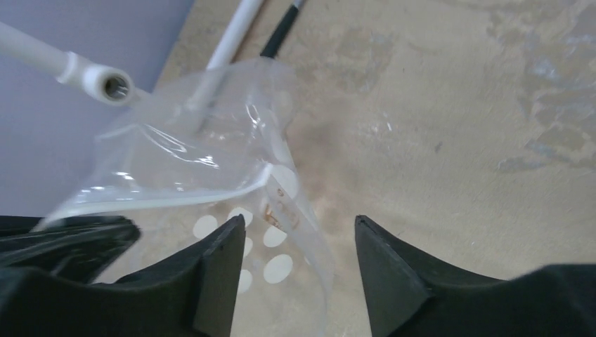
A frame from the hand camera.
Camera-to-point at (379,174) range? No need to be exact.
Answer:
~0.31 meters
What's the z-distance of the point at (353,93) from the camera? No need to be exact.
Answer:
~0.35 meters
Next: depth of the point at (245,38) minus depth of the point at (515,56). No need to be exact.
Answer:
~0.17 meters
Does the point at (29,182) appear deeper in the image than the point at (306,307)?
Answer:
yes
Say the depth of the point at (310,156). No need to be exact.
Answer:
~0.35 meters
